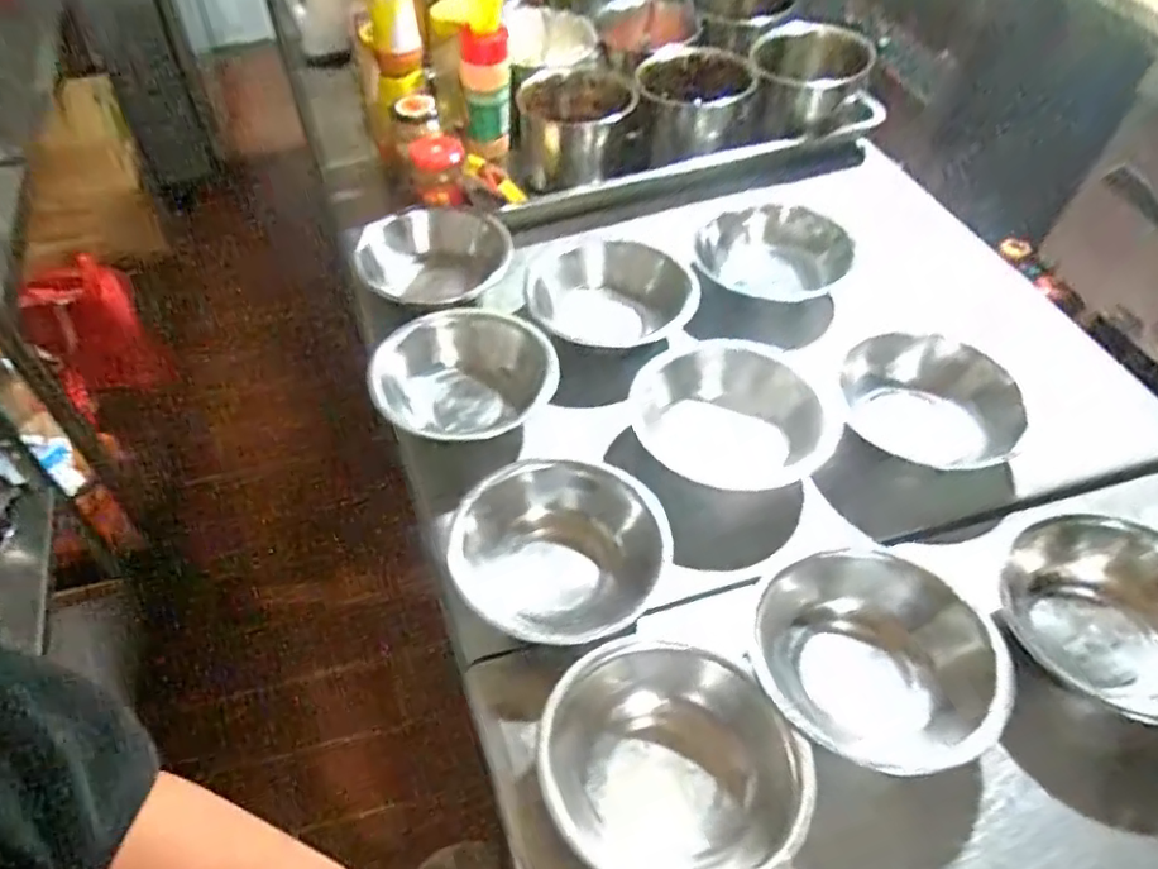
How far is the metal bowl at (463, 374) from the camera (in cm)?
81.8
